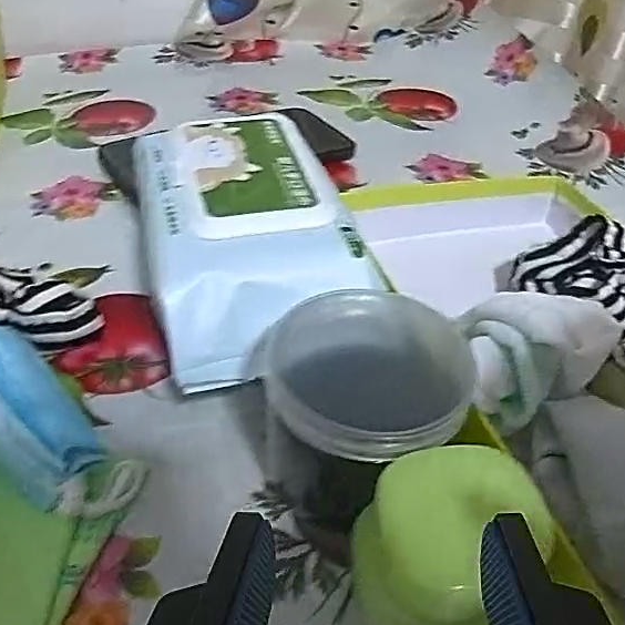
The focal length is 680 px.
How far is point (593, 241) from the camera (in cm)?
33.4
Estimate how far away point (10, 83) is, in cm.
49.7
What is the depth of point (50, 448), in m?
0.215
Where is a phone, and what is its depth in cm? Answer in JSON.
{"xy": [113, 154], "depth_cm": 39.4}
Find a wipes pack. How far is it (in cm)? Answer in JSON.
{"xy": [249, 228], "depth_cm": 26.2}
